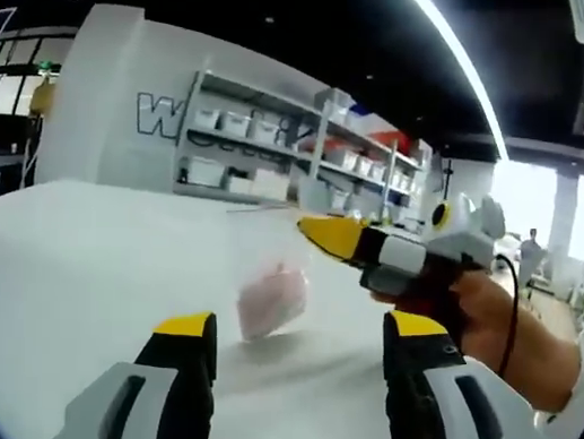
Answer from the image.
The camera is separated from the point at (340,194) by 3613 mm.
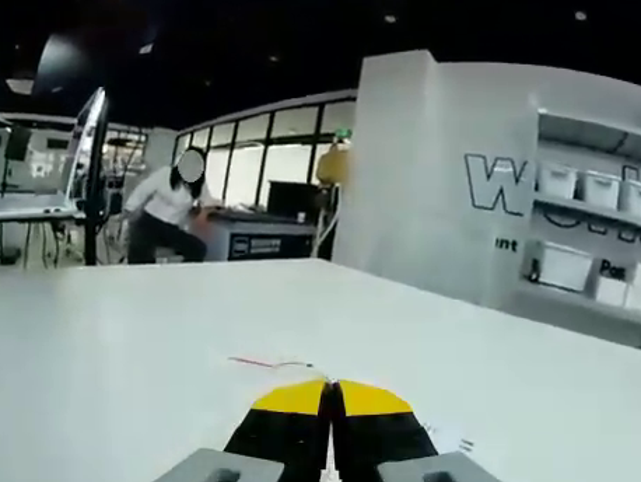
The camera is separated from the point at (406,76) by 2488 mm.
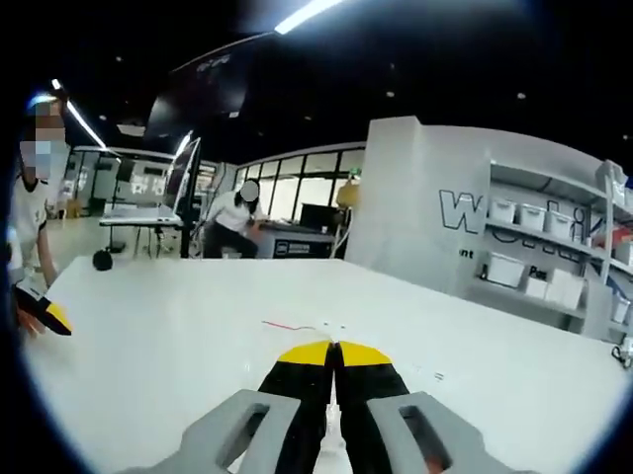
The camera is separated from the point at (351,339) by 350 mm.
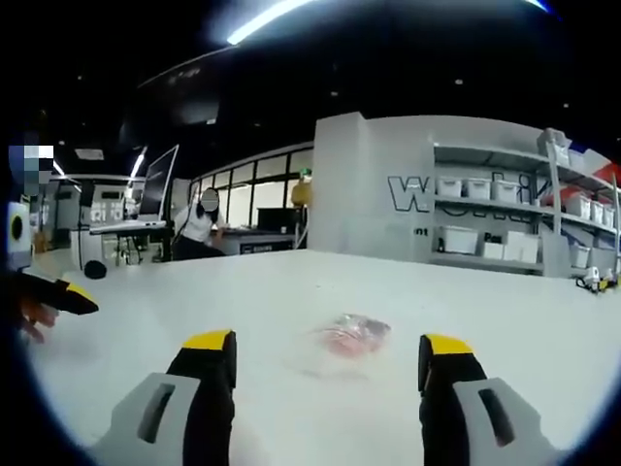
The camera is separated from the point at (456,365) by 62 mm.
